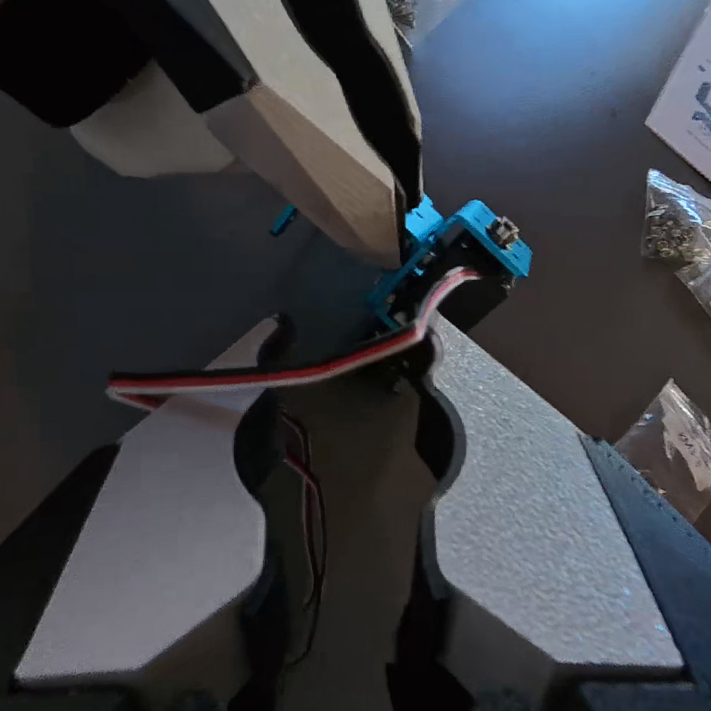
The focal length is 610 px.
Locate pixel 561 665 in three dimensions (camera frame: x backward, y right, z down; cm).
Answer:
(-6.3, 2.1, 3.2)

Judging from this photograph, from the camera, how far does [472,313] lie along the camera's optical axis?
0.161 metres

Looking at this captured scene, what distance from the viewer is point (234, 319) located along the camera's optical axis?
181 mm

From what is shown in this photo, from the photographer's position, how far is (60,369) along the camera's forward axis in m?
0.155

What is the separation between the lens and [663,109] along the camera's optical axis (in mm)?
337

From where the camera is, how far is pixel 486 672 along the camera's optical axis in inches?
2.72

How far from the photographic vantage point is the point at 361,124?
15.9cm

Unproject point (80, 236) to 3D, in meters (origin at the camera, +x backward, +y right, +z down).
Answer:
(-0.172, -0.077, -0.033)

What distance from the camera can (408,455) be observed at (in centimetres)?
18.6

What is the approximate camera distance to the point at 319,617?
15.6 cm

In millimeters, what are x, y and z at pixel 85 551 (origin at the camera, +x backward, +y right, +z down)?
(-76, -34, 25)

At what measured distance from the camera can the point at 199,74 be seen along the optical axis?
0.105 metres
